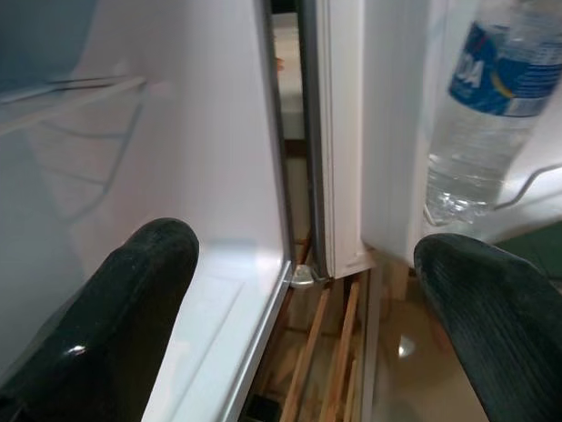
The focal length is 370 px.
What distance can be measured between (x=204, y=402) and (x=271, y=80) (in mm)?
237

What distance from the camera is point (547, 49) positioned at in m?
0.240

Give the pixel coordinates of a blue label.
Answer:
(491, 64)

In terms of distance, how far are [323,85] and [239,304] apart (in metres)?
0.196

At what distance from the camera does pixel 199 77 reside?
11.32 inches

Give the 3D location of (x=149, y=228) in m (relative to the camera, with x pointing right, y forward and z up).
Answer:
(-0.032, 0.090, -0.004)

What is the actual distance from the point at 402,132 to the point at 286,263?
0.167 m

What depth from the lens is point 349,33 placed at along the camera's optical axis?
0.825 feet

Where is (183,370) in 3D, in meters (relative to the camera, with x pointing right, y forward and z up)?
(-0.073, 0.277, -0.120)

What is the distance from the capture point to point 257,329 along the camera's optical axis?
0.307 m

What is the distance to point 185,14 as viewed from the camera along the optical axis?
26.5cm

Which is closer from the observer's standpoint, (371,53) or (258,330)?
(371,53)

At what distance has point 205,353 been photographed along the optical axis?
0.288 metres

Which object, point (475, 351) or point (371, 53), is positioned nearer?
point (475, 351)

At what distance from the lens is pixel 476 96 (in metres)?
0.277

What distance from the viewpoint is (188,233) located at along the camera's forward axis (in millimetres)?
97

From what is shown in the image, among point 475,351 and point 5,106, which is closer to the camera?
point 475,351

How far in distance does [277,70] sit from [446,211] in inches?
7.57
